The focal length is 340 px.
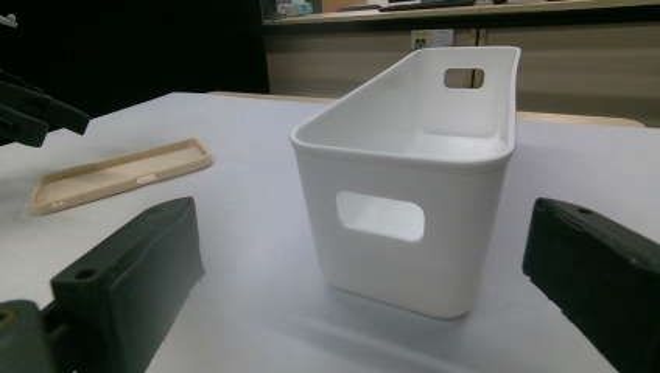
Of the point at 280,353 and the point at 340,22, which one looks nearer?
the point at 280,353

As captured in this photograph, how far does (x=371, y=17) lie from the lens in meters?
1.170

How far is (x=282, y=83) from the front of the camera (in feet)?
6.162

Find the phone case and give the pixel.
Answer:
(115, 174)

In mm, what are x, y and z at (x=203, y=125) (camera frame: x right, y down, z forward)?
(-189, -93, 507)

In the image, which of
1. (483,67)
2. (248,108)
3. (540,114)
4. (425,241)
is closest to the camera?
(425,241)

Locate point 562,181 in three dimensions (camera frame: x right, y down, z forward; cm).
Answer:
(20.4, -0.5, 29.2)

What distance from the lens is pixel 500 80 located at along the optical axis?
335 mm

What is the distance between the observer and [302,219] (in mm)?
269

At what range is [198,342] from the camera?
17.9 cm

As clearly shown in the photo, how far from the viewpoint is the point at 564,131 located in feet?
1.245

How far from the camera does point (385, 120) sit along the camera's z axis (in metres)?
0.285

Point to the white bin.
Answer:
(413, 179)

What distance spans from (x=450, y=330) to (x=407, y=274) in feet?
0.134

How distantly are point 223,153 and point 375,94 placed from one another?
0.733 feet

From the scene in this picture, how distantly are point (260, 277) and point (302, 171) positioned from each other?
93 mm

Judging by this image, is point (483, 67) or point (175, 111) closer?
point (483, 67)

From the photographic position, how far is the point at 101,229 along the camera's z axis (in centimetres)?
28.2

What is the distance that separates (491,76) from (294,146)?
0.892 ft
